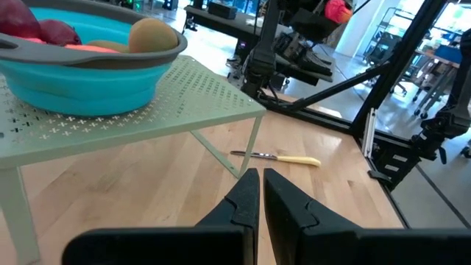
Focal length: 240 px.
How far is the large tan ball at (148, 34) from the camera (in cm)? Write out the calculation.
Physical span ≈ 4.7 cm
Edges: (129, 36), (174, 33)
Span in pixels = √((174 - 129)² + (36 - 33)²) = 45 px
Distance = focal length · physical span / span in pixels = 240 · 4.7 / 45 = 25.1 cm
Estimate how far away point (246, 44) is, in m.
1.135
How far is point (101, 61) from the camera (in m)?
0.180
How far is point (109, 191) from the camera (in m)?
0.351
